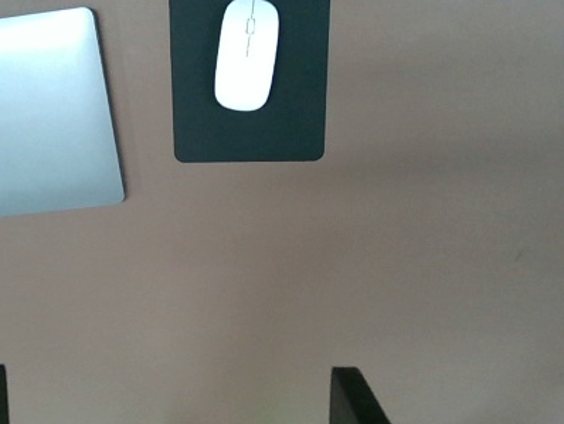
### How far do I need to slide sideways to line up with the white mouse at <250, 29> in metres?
0.056m right

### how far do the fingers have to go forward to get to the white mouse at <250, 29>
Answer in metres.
0.395m

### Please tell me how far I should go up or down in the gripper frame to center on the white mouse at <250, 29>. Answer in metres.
0.185m up

